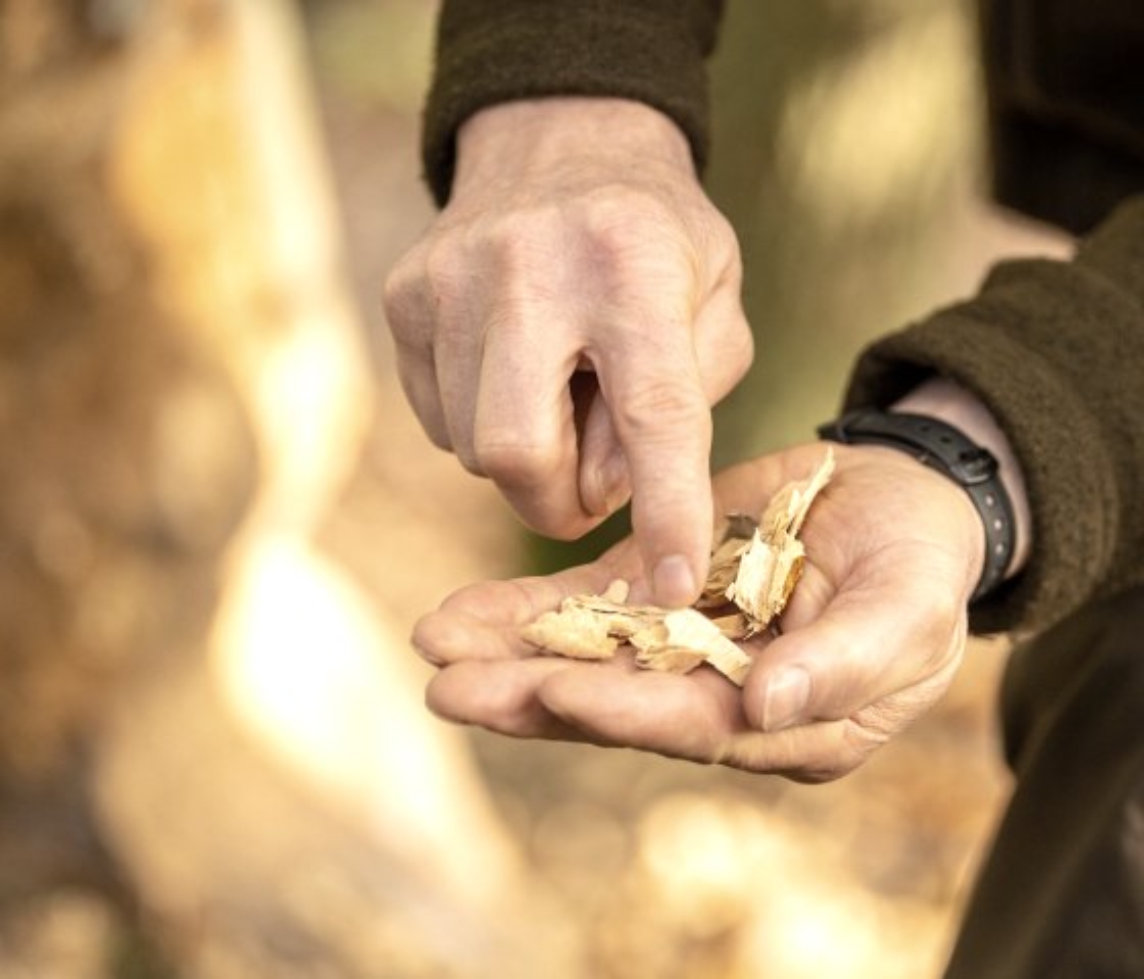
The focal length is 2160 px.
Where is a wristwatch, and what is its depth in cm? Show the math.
Pixel: (946, 462)
Edges: (859, 409), (1014, 538)
Apparent size = √((1014 - 859)² + (538 - 409)²) = 202 px
Physical size ≈ 5.6 cm
Depth = focal length × physical size / apparent size = 2160 × 5.6 / 202 = 59.9 cm
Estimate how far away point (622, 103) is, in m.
0.60
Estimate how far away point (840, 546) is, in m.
0.58
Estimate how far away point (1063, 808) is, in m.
0.60
